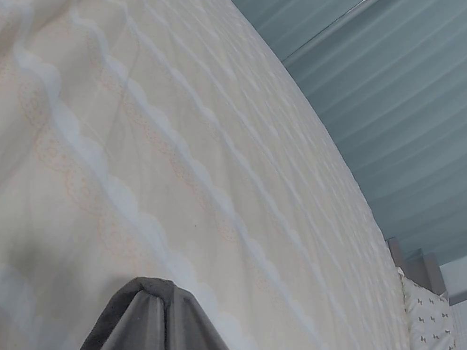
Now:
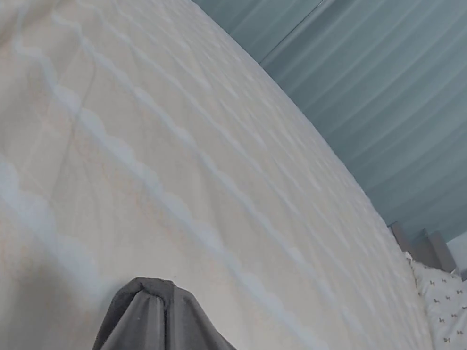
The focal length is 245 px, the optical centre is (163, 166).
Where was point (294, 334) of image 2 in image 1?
[286, 301]
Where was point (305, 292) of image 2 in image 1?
[300, 269]
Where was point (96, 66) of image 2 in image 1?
[140, 44]
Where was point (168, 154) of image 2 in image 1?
[196, 128]
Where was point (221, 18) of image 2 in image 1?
[250, 12]
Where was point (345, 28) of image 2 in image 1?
[371, 38]
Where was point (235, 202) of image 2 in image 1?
[247, 178]
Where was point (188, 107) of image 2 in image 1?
[215, 91]
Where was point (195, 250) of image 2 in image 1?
[212, 209]
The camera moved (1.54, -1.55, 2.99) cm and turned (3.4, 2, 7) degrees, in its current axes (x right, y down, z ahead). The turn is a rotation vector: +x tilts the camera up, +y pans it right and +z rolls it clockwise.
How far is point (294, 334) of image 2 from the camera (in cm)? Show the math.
In image 1: (286, 301)
Lens distortion: too large to triangulate
Estimated depth ≈ 16.1 cm
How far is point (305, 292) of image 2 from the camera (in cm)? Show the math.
In image 1: (300, 269)
Lens distortion: too large to triangulate
Estimated depth ≈ 20.4 cm
